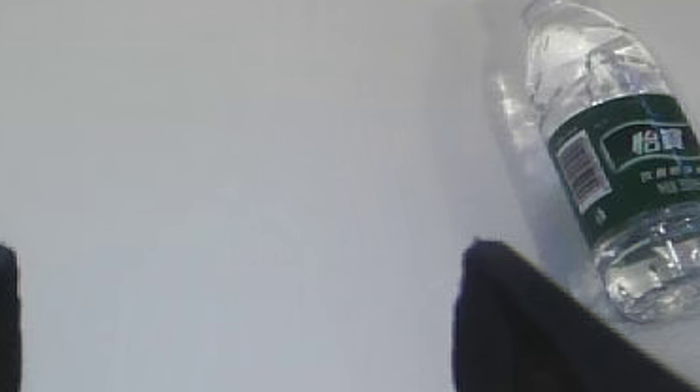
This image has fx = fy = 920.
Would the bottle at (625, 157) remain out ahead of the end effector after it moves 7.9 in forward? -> Yes.
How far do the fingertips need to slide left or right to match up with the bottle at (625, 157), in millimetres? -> 168 mm right.
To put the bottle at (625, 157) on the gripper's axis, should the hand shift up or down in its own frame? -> Down.
